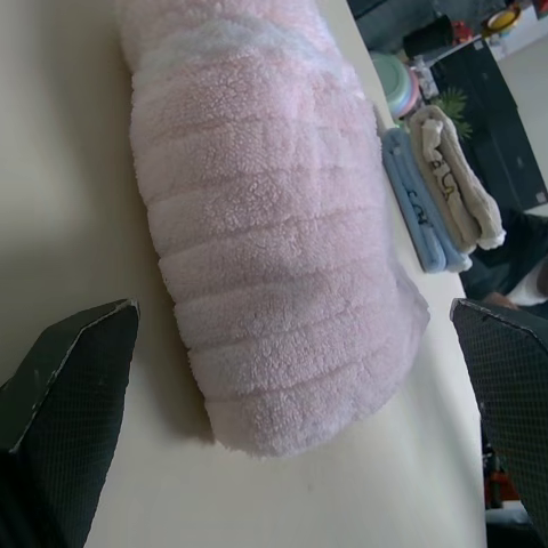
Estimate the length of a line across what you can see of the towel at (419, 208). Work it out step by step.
Real size ≈ 15.7 cm
Opposite edges: (383, 138), (450, 269)
Apparent size = √((450 - 383)² + (269 - 138)²) = 147 px
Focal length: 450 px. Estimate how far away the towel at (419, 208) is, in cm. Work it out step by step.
Depth = focal length · real size / apparent size = 450 · 15.7 / 147 = 48.1 cm
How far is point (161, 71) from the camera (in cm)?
9.5
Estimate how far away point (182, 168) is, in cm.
9.4
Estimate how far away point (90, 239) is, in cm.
9.9
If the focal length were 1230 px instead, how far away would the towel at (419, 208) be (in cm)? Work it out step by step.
Depth = focal length · real size / apparent size = 1230 · 15.7 / 147 = 131.4 cm
